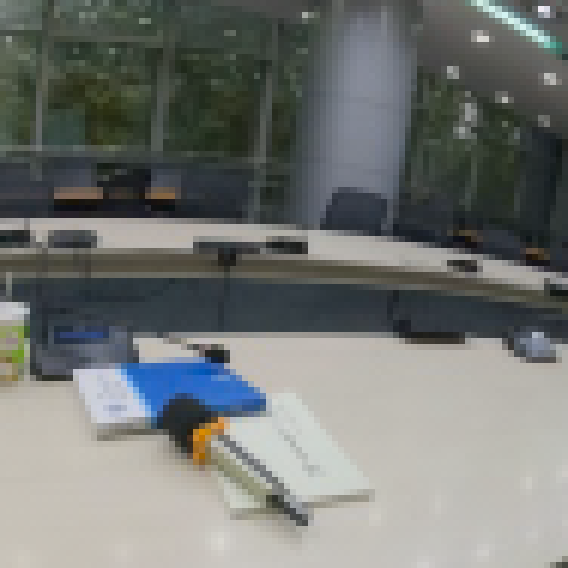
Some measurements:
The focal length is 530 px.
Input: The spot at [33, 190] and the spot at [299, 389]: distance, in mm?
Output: roughly 2435 mm
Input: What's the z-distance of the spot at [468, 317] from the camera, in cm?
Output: 441.8 cm or so.
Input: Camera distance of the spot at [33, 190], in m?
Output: It's about 2.797 m away.
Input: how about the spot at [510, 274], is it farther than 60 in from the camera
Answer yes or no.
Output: yes
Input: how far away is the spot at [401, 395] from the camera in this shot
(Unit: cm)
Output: Depth: 106.3 cm.
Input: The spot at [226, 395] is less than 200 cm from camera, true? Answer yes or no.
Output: yes
